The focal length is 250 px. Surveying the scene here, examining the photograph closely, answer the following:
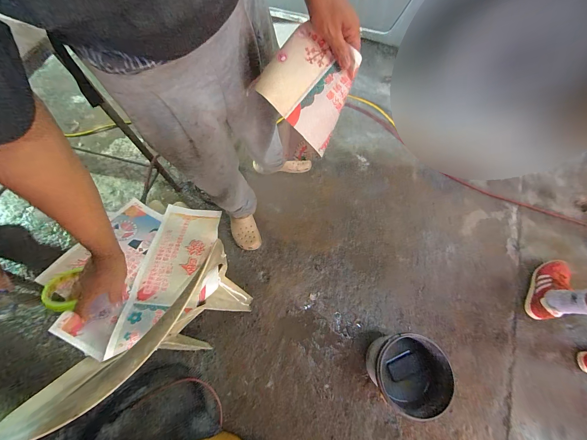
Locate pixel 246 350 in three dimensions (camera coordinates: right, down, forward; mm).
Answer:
(-191, 529, 1021)

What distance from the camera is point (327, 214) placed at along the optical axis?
1.25 meters

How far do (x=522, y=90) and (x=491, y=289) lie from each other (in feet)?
3.05

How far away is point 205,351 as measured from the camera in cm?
102.9

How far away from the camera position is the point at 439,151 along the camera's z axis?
157.9 cm

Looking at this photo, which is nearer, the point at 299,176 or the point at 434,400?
the point at 434,400

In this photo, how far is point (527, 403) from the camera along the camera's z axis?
3.217ft

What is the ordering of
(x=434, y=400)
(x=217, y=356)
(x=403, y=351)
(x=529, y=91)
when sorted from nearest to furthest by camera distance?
(x=434, y=400) → (x=403, y=351) → (x=217, y=356) → (x=529, y=91)

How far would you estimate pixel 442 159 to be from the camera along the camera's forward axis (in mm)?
1551

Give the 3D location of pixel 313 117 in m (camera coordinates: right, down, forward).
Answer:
(0.036, -0.183, 0.450)

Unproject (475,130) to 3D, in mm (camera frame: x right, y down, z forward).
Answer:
(997, -489, 1385)

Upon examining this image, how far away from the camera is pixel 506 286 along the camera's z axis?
1.12 metres

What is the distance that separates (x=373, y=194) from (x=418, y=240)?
30.3 cm

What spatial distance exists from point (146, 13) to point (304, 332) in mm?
1054

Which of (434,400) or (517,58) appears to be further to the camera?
(517,58)

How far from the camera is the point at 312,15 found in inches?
15.88

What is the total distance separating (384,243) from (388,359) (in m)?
0.48

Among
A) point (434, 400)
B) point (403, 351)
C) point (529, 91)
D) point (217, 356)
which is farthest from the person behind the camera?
point (529, 91)

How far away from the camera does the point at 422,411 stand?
0.80 m

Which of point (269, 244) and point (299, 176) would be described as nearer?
point (269, 244)

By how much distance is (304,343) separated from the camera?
1.03 m

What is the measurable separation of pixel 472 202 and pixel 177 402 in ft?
5.17

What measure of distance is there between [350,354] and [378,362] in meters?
0.23
